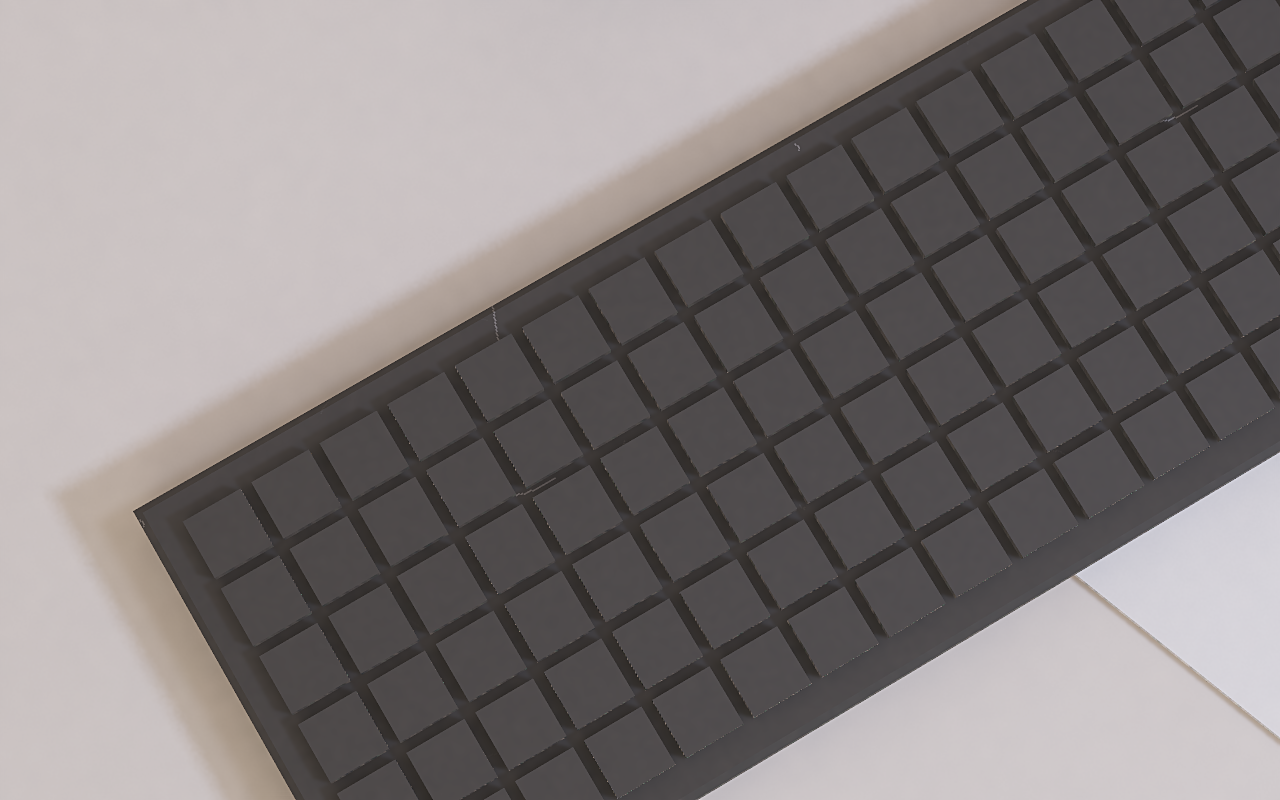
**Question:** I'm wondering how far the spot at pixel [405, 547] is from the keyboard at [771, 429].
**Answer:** roughly 9.4 cm

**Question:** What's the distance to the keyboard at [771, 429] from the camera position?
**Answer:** roughly 69.7 cm

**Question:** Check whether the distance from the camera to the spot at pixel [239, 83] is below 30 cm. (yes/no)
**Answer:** no

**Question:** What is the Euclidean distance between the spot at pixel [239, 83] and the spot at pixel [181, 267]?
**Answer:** roughly 5.0 cm

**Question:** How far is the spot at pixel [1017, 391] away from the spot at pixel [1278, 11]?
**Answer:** roughly 11.8 cm

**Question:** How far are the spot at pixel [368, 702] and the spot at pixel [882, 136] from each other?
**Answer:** roughly 18.9 cm

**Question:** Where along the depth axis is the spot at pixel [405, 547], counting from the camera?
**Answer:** roughly 69.1 cm

